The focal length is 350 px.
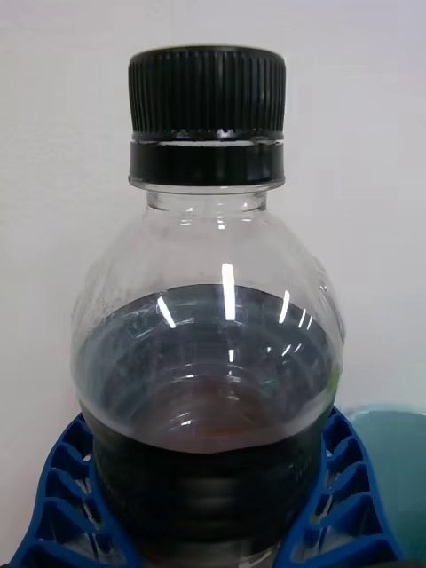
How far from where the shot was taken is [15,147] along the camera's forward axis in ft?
0.595

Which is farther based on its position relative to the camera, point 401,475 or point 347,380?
point 401,475

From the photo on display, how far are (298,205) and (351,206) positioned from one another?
38 millimetres

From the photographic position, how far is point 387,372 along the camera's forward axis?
303 mm

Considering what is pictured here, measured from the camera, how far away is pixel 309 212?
223 mm

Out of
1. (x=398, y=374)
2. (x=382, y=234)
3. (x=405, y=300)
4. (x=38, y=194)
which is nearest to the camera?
(x=38, y=194)

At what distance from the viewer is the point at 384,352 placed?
292mm

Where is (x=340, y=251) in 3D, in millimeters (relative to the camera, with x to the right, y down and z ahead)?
(89, -24, 240)

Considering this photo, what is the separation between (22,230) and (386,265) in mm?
241

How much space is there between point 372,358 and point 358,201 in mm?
138

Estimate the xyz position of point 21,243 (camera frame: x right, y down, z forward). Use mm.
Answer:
(-106, -24, 194)

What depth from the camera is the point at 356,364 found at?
29.0cm

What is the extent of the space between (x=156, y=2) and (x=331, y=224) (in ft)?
0.519

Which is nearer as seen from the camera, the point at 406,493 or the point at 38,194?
the point at 38,194

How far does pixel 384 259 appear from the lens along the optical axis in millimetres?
251

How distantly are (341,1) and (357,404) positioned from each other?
29.4cm

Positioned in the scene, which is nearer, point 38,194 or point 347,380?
point 38,194

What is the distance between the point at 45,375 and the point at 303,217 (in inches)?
7.76

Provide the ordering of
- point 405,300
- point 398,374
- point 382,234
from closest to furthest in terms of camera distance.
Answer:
1. point 382,234
2. point 405,300
3. point 398,374

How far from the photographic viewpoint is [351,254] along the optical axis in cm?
24.3

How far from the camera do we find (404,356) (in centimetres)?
29.9

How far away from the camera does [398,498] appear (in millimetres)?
330

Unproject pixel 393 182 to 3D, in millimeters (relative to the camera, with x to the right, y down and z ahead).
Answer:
(120, -68, 228)
